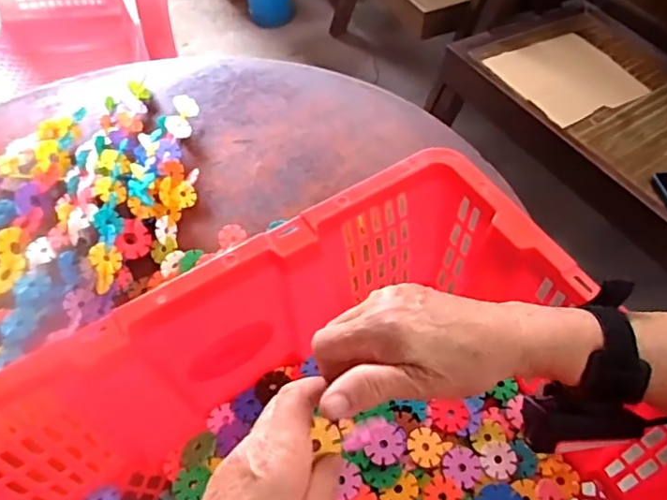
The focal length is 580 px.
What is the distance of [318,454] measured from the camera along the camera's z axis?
1.126ft

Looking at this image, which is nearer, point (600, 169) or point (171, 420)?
point (171, 420)

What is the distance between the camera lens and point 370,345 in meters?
0.321

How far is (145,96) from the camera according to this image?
2.483 feet

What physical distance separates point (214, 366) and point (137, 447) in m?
0.086

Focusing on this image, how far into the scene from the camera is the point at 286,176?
27.07 inches

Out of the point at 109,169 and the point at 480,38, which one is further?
the point at 480,38

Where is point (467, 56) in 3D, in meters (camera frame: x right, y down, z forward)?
(0.259, -0.370, 1.076)

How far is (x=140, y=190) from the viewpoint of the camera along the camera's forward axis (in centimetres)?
59.7

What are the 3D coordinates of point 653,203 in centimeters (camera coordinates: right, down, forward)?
(50.6, -7.3, 86.4)

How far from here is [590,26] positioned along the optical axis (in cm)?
113.1

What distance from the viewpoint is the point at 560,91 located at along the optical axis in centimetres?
114.4

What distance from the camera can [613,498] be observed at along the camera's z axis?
46.7 cm

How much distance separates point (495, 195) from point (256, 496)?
29.3cm

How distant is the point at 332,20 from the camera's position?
161.2 centimetres

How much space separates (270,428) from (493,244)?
0.778 ft

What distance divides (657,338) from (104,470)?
0.433m

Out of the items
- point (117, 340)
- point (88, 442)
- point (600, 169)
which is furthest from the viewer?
point (600, 169)

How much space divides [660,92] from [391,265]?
2.679 feet

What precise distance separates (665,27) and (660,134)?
0.341 meters

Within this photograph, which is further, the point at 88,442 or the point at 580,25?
the point at 580,25

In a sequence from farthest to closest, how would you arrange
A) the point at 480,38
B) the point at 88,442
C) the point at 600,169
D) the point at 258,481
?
the point at 480,38, the point at 600,169, the point at 88,442, the point at 258,481

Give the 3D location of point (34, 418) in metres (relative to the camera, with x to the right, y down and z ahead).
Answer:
(-0.201, 0.114, 0.427)
